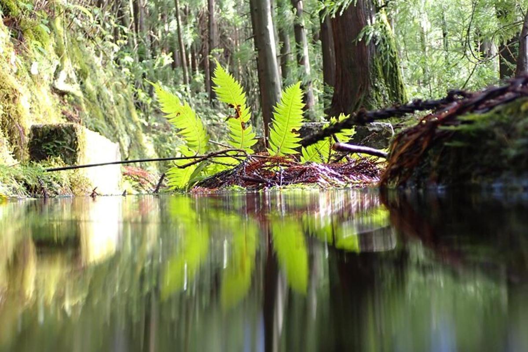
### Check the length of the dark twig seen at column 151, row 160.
around 0.57 m

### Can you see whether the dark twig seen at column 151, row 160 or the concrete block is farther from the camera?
the concrete block

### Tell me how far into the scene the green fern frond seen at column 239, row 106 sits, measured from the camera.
around 2.32 m

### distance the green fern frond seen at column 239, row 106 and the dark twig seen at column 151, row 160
around 0.48 m

